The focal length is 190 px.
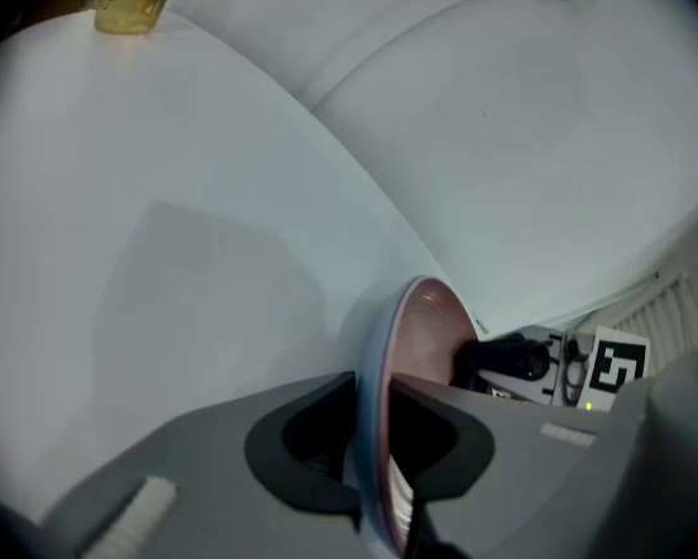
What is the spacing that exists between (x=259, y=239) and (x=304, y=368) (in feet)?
0.257

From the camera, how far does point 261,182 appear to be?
0.391ft

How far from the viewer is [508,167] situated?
26.8 cm

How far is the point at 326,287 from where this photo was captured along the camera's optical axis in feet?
0.446

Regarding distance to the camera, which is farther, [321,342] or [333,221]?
[333,221]

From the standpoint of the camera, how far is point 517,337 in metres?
0.169

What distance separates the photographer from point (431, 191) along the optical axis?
347mm

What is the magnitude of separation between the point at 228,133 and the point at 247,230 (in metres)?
0.083

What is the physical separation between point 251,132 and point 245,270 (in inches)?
4.67

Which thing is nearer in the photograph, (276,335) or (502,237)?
(276,335)

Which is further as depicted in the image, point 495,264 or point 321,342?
point 495,264

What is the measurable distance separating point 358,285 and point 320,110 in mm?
285

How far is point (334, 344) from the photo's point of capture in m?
0.123

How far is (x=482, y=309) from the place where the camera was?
0.612m

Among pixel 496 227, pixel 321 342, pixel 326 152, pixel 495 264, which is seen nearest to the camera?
pixel 321 342

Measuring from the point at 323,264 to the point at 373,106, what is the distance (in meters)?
0.275

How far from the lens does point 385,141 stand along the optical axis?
27.7cm

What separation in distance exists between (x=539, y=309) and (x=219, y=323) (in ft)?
3.320

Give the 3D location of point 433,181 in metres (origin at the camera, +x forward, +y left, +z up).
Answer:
(0.329, -0.162, 0.194)

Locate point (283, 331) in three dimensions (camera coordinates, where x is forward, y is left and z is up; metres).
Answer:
(0.100, 0.036, -0.029)

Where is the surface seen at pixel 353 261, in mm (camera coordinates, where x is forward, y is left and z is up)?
(170, -4, 17)

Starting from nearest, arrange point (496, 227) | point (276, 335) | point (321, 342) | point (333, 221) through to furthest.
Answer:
point (276, 335) → point (321, 342) → point (333, 221) → point (496, 227)

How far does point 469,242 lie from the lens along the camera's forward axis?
0.448m
